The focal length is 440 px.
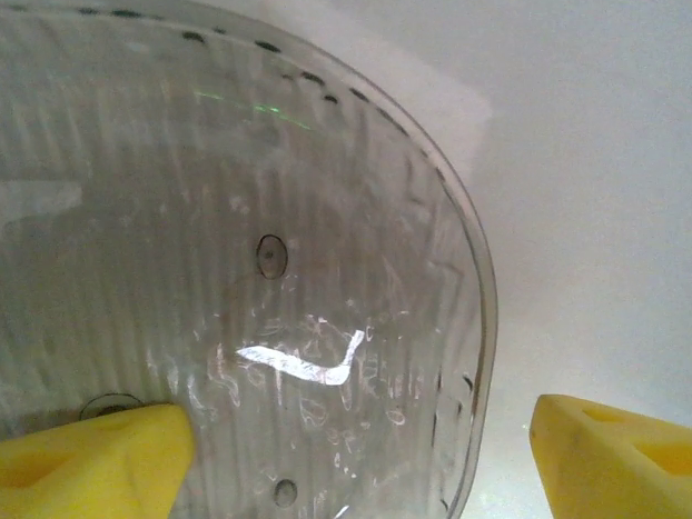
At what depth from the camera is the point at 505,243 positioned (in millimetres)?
99

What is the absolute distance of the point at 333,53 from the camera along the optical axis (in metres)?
0.074

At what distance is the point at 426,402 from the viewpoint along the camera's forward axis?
0.096 m

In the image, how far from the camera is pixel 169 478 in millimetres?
85

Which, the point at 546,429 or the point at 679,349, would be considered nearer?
the point at 546,429

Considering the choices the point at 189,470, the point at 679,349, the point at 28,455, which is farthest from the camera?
the point at 679,349

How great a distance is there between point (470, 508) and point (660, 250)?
0.092m

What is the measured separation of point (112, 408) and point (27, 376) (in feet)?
0.051

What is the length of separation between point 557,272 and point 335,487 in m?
0.073

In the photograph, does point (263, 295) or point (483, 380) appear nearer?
point (263, 295)

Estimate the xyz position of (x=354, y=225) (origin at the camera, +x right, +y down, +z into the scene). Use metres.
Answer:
(0.002, -0.007, 0.084)

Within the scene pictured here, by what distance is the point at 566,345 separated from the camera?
0.387ft

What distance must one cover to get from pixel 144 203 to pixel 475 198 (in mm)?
65

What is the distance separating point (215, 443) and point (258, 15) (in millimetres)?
80

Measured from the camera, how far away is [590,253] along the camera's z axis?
10.8cm

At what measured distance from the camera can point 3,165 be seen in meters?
0.069

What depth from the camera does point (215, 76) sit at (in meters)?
0.073

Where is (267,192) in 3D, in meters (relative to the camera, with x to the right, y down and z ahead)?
(-0.014, -0.012, 0.079)

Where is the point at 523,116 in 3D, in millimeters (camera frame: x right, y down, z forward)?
(36, -29, 89)

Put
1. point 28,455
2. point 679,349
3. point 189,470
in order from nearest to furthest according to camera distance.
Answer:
point 28,455 → point 189,470 → point 679,349

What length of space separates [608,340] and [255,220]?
0.105 metres

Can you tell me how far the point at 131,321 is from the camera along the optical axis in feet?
0.262

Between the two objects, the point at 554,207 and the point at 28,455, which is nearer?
the point at 28,455
